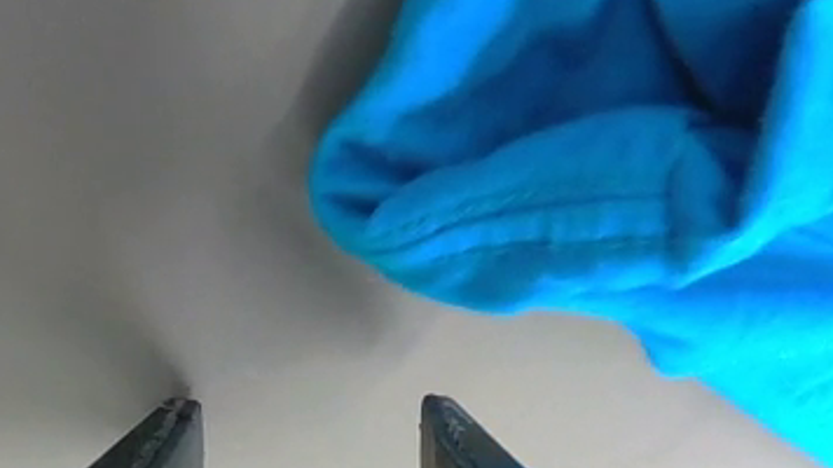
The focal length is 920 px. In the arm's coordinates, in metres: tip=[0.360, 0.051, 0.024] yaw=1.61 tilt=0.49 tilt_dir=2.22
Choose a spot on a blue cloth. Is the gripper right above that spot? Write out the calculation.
Blue cloth: pixel (703, 90)
Going straight down, the gripper lands at: (286, 387)
Offset right in the image: about 0.066 m
Offset up in the image: about 0.046 m
Image right, in the arm's axes = (cos(yaw), sin(yaw)) = (cos(1.61), sin(1.61)) = (-0.039, 0.999)
Image up, in the arm's axes = (-sin(yaw), cos(yaw)) = (-0.999, -0.039)
Move = offset right * image right + offset up * image up = 0.066 * (-0.039, 0.999) + 0.046 * (-0.999, -0.039) = (-0.049, 0.064) m
Target = tip + move = (0.360, 0.051) + (-0.049, 0.064) = (0.311, 0.115) m
Distance to move = sqrt((-0.049)^2 + 0.064^2) = 0.081 m
Lined up (within 0.02 m)? 0.081 >= 0.02, so no
